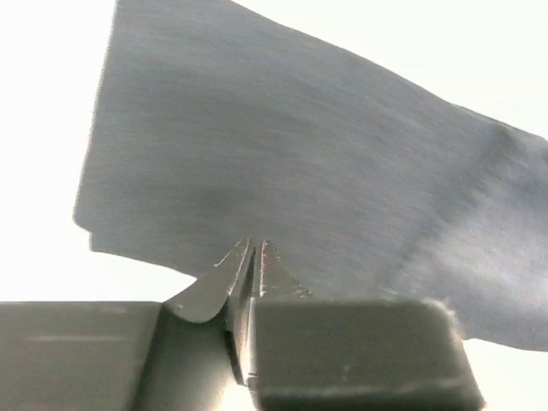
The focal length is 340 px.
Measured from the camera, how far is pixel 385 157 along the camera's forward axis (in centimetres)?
25.1

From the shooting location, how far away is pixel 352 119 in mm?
237

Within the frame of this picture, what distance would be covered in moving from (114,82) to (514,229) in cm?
33.4

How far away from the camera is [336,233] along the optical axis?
0.285 m

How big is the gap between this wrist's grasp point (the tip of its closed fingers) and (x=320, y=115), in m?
0.127

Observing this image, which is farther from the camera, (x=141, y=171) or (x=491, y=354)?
(x=491, y=354)

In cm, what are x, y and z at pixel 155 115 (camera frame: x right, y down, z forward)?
(-7.9, -6.6, 23.5)

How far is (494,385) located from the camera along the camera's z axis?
15.76 inches

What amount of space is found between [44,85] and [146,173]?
3.43 inches

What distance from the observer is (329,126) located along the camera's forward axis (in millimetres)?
240

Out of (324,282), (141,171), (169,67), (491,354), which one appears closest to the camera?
(169,67)

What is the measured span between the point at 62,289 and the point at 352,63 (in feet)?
1.039

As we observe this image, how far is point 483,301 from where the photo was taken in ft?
1.035

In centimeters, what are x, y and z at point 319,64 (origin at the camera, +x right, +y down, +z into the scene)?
(3.4, -9.4, 21.9)

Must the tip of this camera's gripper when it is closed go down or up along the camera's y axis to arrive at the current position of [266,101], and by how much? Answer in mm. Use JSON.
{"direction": "up", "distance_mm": 90}

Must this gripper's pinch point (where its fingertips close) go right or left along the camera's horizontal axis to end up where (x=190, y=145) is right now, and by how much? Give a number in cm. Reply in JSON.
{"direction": "left", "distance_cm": 5.1}

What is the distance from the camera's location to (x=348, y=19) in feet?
0.674

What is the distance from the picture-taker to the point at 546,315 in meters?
0.330

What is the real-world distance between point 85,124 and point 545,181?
0.353 meters

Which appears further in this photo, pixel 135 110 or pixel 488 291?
pixel 488 291

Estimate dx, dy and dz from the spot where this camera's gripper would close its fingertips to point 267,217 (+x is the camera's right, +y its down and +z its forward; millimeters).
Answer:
(5, -9, 126)

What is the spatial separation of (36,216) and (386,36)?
29.6 centimetres

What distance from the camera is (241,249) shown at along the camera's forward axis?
0.127m

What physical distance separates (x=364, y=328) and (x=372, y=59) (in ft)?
0.729

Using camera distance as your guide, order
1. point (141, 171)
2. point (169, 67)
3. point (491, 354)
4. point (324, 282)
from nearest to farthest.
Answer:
point (169, 67) < point (141, 171) < point (324, 282) < point (491, 354)

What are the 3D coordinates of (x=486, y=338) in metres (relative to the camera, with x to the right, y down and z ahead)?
(0.227, 0.134, 0.344)

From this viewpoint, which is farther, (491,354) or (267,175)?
(491,354)
